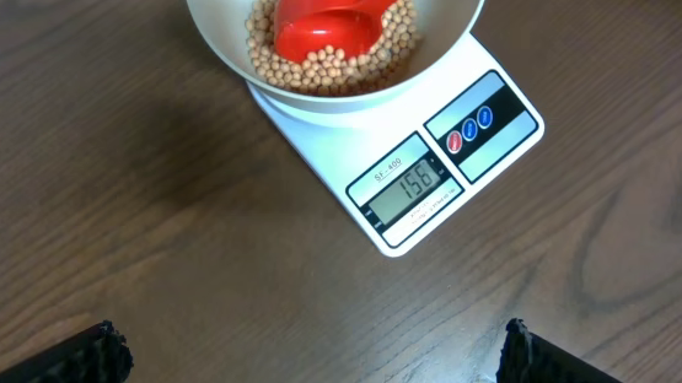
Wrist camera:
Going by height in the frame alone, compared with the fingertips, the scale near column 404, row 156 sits higher.
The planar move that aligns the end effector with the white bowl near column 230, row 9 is 5.7 cm to the left and 7.7 cm up.
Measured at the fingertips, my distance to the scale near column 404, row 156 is 21.4 cm.
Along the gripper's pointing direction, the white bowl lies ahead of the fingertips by 22.4 cm.
